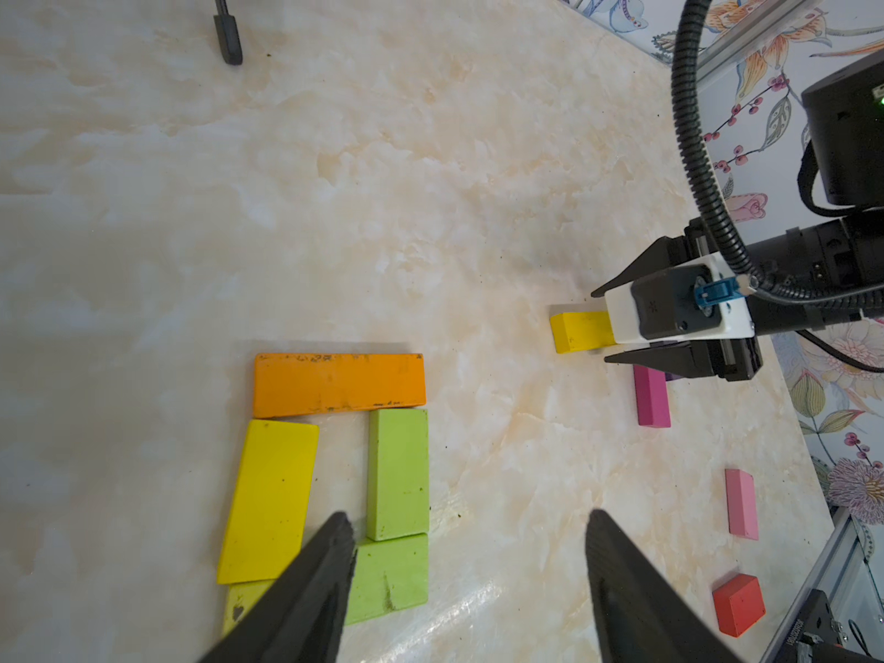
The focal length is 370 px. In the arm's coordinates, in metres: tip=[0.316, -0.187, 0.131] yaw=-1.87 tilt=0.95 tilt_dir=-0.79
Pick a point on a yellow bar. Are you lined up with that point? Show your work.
Yellow bar: at (268, 498)
Going straight down, the gripper lands at: (342, 498)
Gap right in the image ≈ -0.036 m
Gap up in the image ≈ 0.002 m
Image right, in the arm's axes = (cos(yaw), sin(yaw)) = (cos(-1.87), sin(-1.87)) = (-0.295, -0.956)
Image up, in the arm's axes = (-sin(yaw), cos(yaw)) = (0.956, -0.295)
Move = gap right * image right + gap up * image up = -0.036 * (-0.295, -0.956) + 0.002 * (0.956, -0.295) = (0.013, 0.034) m
Target = tip + move = (0.316, -0.187) + (0.013, 0.034) = (0.329, -0.153) m
Distance to move = sqrt(0.013^2 + 0.034^2) = 0.036 m
Lined up (within 0.02 m)? 0.036 >= 0.02, so no
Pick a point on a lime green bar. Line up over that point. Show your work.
Lime green bar: at (398, 474)
Going straight down, the gripper lands at: (342, 498)
Gap right in the image ≈ 0.024 m
Gap up in the image ≈ 0.011 m
Image right, in the arm's axes = (cos(yaw), sin(yaw)) = (cos(-1.87), sin(-1.87)) = (-0.295, -0.956)
Image up, in the arm's axes = (-sin(yaw), cos(yaw)) = (0.956, -0.295)
Move = gap right * image right + gap up * image up = 0.024 * (-0.295, -0.956) + 0.011 * (0.956, -0.295) = (0.003, -0.026) m
Target = tip + move = (0.316, -0.187) + (0.003, -0.026) = (0.319, -0.213) m
Distance to move = sqrt(0.003^2 + (-0.026)^2) = 0.026 m
Lined up already (within 0.02 m)? 0.026 >= 0.02, so no
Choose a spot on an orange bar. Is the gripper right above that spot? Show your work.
Orange bar: at (339, 384)
Going straight down, the gripper lands at: (342, 498)
Gap right in the image ≈ -0.012 m
Gap up in the image ≈ 0.052 m
Image right, in the arm's axes = (cos(yaw), sin(yaw)) = (cos(-1.87), sin(-1.87)) = (-0.295, -0.956)
Image up, in the arm's axes = (-sin(yaw), cos(yaw)) = (0.956, -0.295)
Move = gap right * image right + gap up * image up = -0.012 * (-0.295, -0.956) + 0.052 * (0.956, -0.295) = (0.053, -0.004) m
Target = tip + move = (0.316, -0.187) + (0.053, -0.004) = (0.369, -0.191) m
Distance to move = sqrt(0.053^2 + (-0.004)^2) = 0.053 m
Lined up (within 0.02 m)? 0.053 >= 0.02, so no
